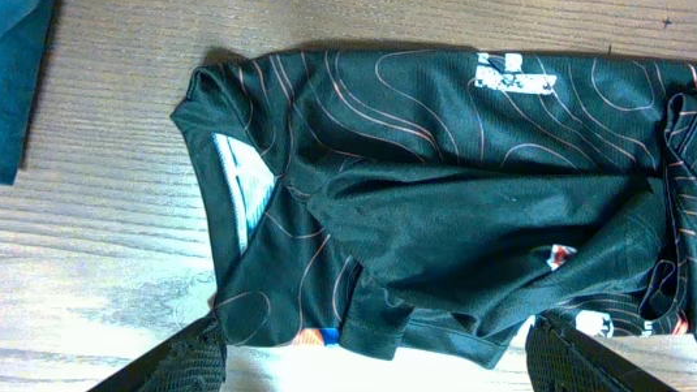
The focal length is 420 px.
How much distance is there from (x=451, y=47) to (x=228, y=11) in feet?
0.41

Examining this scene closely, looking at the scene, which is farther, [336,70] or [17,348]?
[17,348]

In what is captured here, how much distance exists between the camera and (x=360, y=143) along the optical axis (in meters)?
0.23

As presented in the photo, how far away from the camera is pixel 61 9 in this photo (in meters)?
0.22

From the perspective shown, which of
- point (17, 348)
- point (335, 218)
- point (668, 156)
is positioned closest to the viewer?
point (335, 218)

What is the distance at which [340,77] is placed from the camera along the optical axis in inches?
8.99

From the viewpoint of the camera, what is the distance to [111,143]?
0.796 ft

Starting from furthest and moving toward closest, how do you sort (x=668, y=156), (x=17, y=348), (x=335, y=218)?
(x=17, y=348)
(x=668, y=156)
(x=335, y=218)

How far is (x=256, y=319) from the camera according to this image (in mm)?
262

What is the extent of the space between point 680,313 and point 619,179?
94mm

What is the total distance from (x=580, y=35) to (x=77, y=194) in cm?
30.6

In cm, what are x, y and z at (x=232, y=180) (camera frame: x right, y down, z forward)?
(-6.6, -0.9, 24.9)

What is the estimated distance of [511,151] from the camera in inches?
9.51

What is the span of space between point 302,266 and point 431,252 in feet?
0.27

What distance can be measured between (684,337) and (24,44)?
460 mm

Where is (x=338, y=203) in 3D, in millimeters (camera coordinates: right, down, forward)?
(-5, 4, 218)

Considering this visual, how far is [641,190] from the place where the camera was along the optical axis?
9.57 inches

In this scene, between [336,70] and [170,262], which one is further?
[170,262]

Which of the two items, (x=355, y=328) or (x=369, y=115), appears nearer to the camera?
(x=369, y=115)

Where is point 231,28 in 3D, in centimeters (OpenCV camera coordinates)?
(-6.2, -9.0, 22.9)

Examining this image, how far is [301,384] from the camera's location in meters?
0.30

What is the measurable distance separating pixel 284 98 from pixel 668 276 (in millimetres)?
250

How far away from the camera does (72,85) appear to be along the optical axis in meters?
0.23
